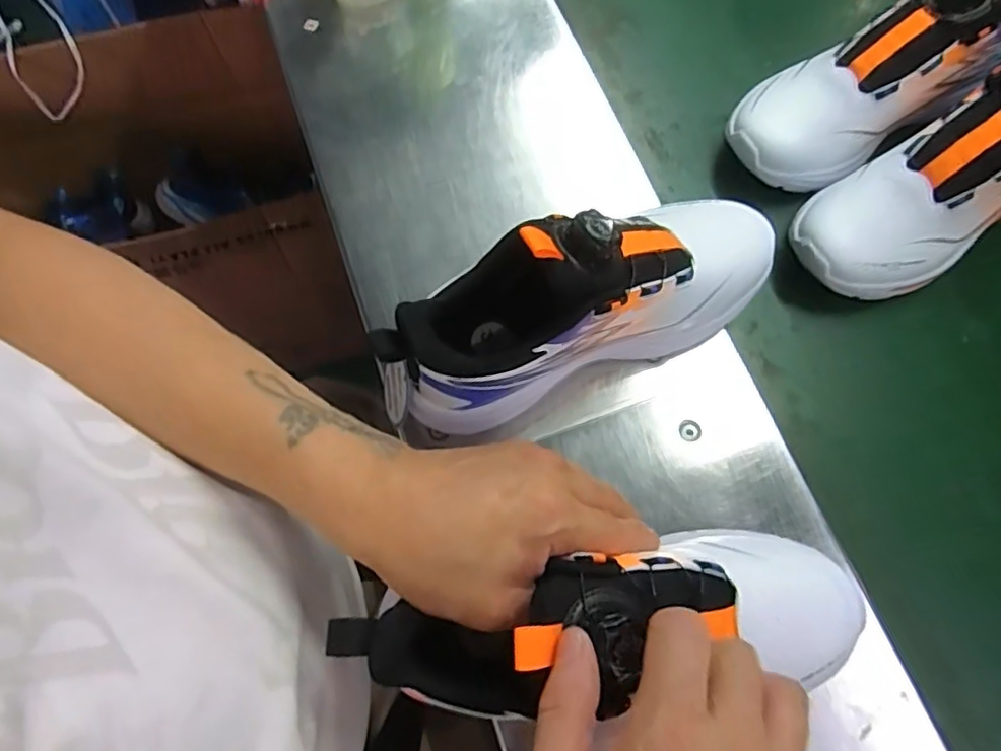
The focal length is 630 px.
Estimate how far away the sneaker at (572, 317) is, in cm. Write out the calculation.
Opposite edges: (380, 379), (770, 223)
Actual size across the view ≈ 24.7 cm
Size in the image = sqrt((770 - 380)^2 + (379 - 223)^2) = 420 px
Depth = focal length * actual size / size in the image = 630 * 24.7 / 420 = 37.0 cm
